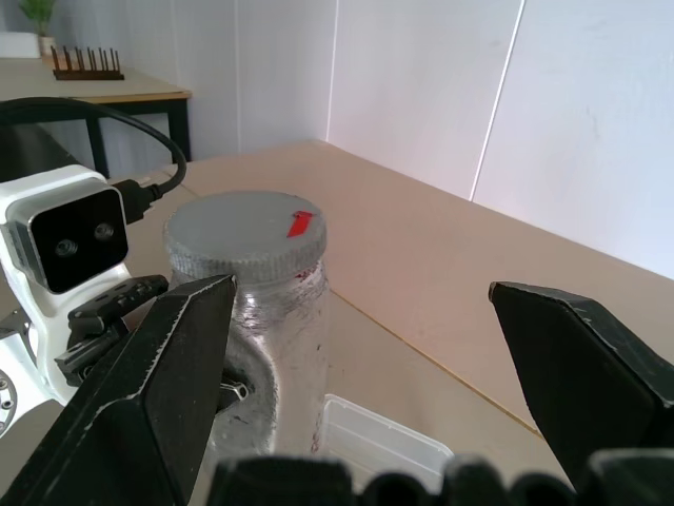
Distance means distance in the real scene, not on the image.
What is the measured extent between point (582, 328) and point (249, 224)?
0.317 feet

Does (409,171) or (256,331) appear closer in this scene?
(256,331)

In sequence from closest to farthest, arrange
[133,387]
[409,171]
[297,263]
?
[133,387] < [297,263] < [409,171]

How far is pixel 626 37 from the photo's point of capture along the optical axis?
526mm

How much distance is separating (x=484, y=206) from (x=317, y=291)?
0.658m

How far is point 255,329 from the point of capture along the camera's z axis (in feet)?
0.433

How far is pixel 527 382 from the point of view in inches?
3.45

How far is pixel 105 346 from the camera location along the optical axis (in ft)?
0.558

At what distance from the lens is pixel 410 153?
803 mm

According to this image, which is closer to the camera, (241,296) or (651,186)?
(241,296)

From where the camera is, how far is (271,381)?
0.137 meters

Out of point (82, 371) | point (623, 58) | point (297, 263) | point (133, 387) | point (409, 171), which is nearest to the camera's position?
point (133, 387)

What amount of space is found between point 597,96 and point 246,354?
0.635 metres

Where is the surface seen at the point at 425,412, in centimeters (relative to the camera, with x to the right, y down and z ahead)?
(7.5, 12.6, 32.9)

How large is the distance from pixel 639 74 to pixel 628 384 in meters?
0.636

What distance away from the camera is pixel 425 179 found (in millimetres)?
795

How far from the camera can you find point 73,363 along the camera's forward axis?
0.166 m

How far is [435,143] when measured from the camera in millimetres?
758

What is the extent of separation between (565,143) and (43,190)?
659mm

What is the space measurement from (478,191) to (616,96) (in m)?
0.238

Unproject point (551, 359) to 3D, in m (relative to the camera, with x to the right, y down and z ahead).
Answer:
(0.042, 0.020, 0.079)

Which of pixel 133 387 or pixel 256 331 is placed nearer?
pixel 133 387

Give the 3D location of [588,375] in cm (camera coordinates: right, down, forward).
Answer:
(4.3, 2.0, 6.9)
